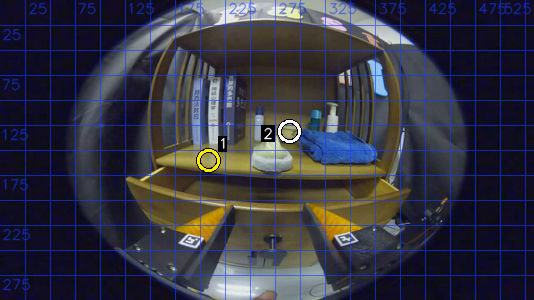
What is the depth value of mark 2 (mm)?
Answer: 449
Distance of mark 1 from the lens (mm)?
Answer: 265
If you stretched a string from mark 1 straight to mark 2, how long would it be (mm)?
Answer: 285
